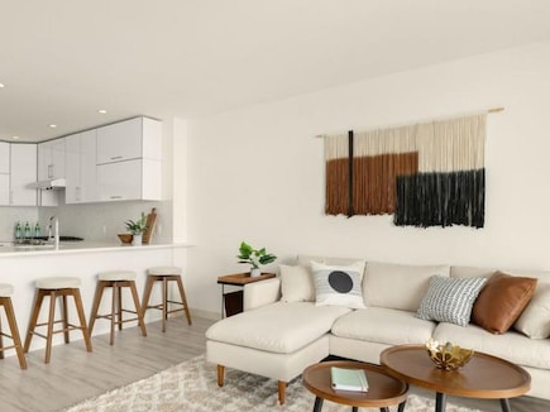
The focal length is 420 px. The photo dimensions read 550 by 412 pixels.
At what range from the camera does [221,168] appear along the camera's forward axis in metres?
5.02

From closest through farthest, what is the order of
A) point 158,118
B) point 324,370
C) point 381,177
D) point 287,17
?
point 324,370
point 287,17
point 381,177
point 158,118

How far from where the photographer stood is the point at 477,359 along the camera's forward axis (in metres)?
2.32

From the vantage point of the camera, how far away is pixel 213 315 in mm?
4983

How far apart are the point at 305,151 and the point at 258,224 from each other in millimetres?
949

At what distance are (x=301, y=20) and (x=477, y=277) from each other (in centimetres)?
224

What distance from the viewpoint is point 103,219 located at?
594cm

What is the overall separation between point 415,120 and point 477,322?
1785 mm

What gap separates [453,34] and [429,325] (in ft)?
6.76

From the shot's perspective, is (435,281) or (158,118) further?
(158,118)

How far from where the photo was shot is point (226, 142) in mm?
5000

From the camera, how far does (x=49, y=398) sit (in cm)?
258

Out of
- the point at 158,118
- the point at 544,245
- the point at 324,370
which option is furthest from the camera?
the point at 158,118

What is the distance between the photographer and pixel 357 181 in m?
4.10

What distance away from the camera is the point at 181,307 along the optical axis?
17.3 ft

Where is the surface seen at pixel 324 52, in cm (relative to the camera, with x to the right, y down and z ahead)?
(37, -119, 343)

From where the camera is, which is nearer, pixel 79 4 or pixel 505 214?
pixel 79 4

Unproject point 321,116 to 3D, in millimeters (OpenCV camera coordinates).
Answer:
(451, -886, 4362)

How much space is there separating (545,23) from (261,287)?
109 inches

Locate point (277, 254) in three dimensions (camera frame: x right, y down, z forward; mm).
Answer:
(16, 527, 4542)

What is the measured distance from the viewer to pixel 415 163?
384cm

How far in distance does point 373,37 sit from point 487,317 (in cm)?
208
